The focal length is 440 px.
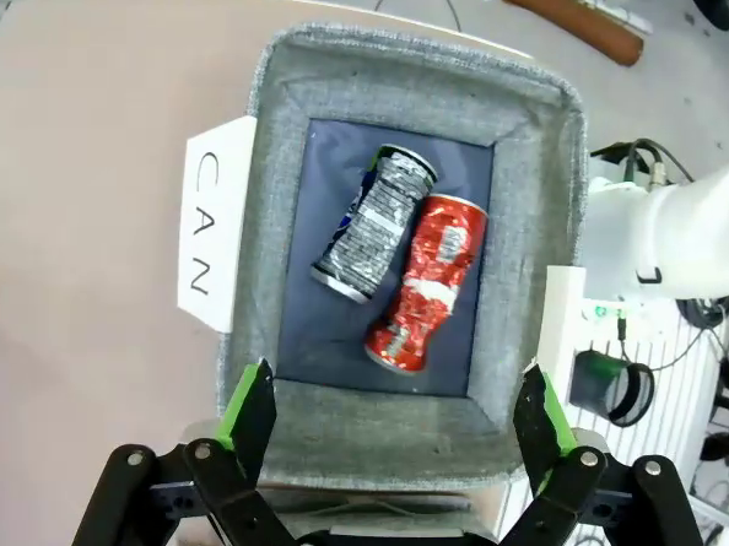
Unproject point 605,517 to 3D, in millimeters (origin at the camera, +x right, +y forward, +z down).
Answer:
(62, 90, 62)

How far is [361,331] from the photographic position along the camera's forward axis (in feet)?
0.952

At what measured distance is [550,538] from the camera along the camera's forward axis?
0.231 ft

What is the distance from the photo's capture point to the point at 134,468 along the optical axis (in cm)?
8.8

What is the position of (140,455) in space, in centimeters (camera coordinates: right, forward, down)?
(-5.5, 9.3, 4.4)

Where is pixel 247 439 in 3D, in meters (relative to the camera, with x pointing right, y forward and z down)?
(-0.033, 0.114, 0.046)

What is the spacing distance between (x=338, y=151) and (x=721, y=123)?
1544 millimetres

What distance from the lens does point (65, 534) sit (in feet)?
0.855

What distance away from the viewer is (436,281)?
10.83 inches

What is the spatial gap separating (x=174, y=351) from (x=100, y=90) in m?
0.216

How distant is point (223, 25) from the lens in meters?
0.305

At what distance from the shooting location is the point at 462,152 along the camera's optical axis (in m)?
0.286

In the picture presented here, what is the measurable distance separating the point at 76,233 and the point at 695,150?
4.920ft

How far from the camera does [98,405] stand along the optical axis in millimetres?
281

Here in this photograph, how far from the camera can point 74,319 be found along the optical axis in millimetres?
281

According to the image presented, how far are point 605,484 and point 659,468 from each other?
0.050 ft

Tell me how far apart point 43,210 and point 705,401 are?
94.8 centimetres

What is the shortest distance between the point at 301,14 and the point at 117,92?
157mm
